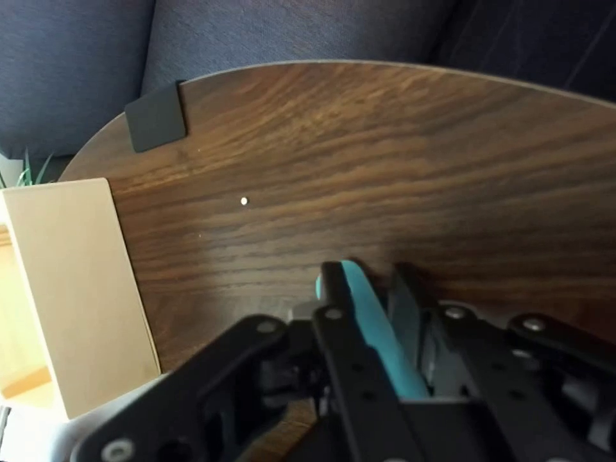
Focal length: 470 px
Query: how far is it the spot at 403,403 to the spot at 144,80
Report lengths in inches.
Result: 52.5 in
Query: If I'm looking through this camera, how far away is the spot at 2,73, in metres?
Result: 1.015 m
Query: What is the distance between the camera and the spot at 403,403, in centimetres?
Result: 9.7 cm
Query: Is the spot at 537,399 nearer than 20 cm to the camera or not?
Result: Yes
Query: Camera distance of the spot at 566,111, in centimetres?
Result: 13.5 cm
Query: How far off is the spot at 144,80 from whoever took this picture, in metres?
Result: 1.265 m
